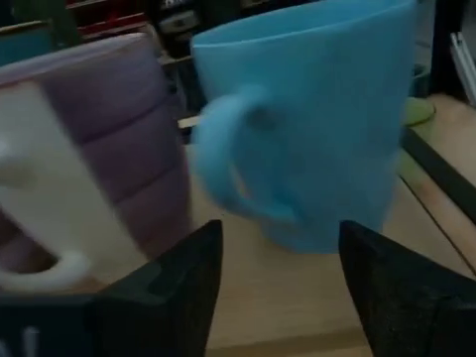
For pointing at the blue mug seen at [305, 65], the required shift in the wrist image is up.
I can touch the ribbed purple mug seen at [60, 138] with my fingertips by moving 8 centimeters left, 3 centimeters up and 1 centimeter forward.
